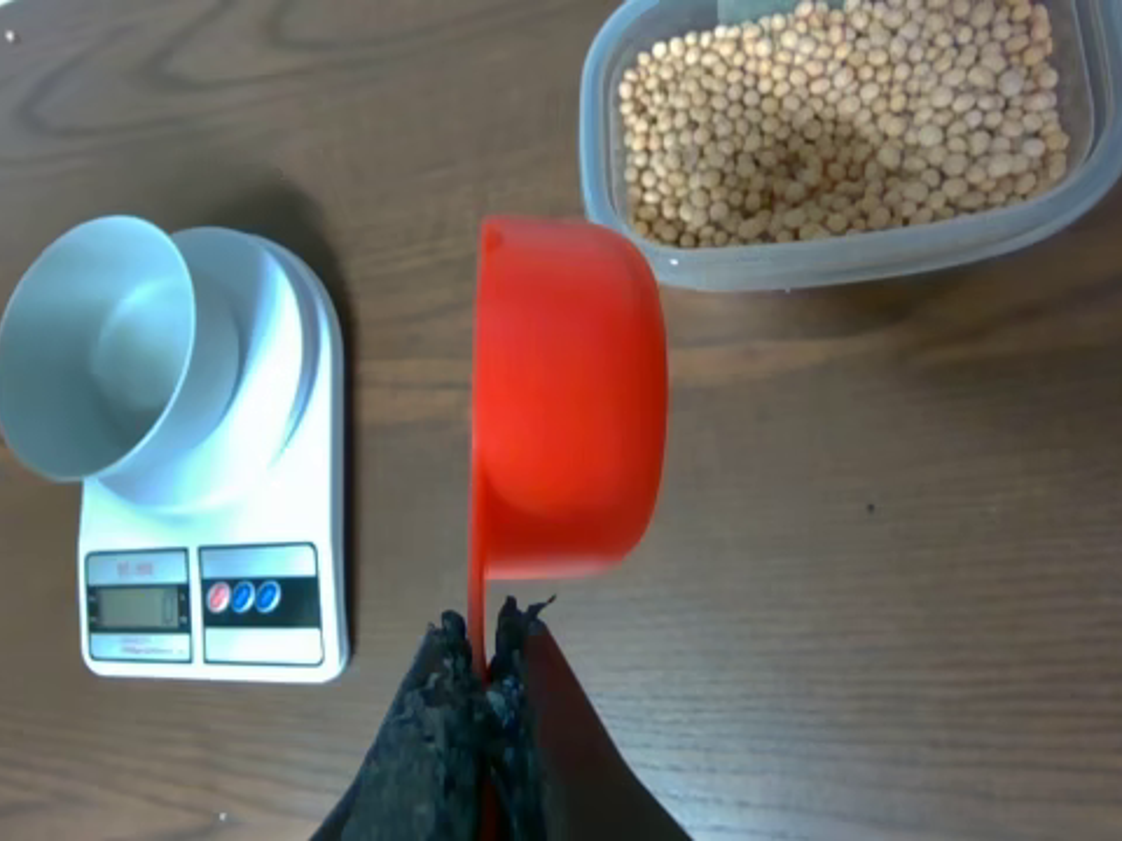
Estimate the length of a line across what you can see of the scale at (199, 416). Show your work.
True size: about 14.3 cm
Edge pixels: (15, 452), (343, 448)
Size in pixels = sqrt((343 - 15)^2 + (452 - 448)^2) = 328 px
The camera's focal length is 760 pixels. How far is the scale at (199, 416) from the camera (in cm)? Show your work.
Distance from the camera = focal length * true size / size in pixels = 760 * 14.3 / 328 = 33.1 cm
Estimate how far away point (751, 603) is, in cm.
28.8
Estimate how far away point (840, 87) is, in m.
0.261
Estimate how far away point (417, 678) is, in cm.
8.6
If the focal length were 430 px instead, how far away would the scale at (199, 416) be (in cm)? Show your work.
Distance from the camera = focal length * true size / size in pixels = 430 * 14.3 / 328 = 18.7 cm
